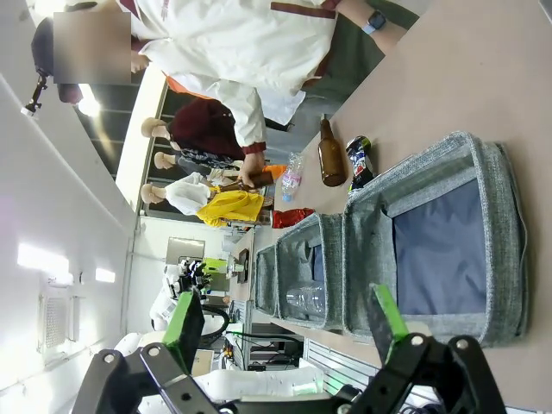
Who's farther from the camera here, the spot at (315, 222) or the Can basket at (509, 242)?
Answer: The spot at (315, 222) lies farther out.
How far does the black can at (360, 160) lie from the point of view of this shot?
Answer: The black can at (360, 160) sits about 57.6 centimetres away.
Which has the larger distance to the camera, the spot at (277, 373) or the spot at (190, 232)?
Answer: That's the spot at (190, 232).
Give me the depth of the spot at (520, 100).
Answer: Maybe 26.6 centimetres.
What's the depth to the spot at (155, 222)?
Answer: I'd say 545.7 centimetres.
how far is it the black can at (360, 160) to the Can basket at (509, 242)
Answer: approx 36.8 centimetres
